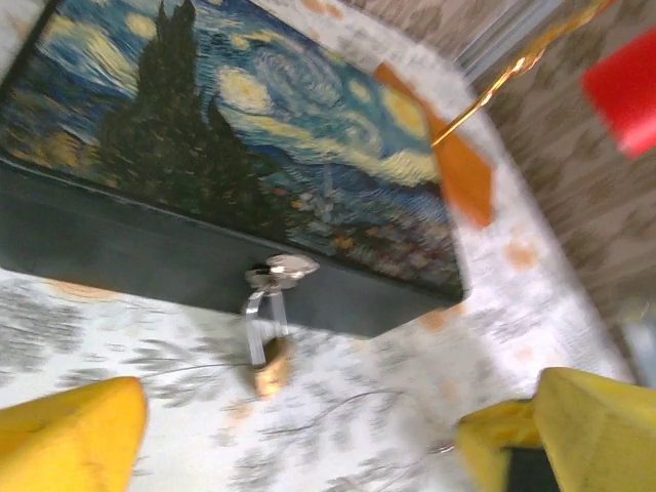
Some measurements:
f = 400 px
Q: Point column 144, row 332 — depth (centimetres)? Reply in plain English.
A: Looks like 21 centimeters.
Q: Point column 584, row 68 — depth (centimetres)? Reply in plain English.
A: Looks like 61 centimeters.
Q: Point column 416, row 164 — depth (centimetres)? Reply in plain English.
A: Looks like 28 centimeters.
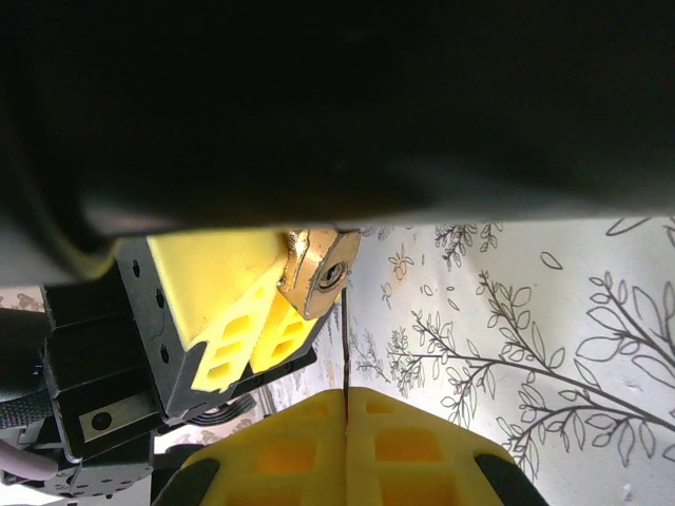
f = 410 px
Q: Point column 466, row 463 — depth (centimetres)? Reply in plain English.
A: Looks like 6 centimeters.
Q: Point column 478, row 229 — depth (centimetres)? Reply in plain English.
A: Looks like 10 centimeters.
Q: Point column 244, row 318 — depth (centimetres)? Reply in plain English.
A: Looks like 12 centimeters.
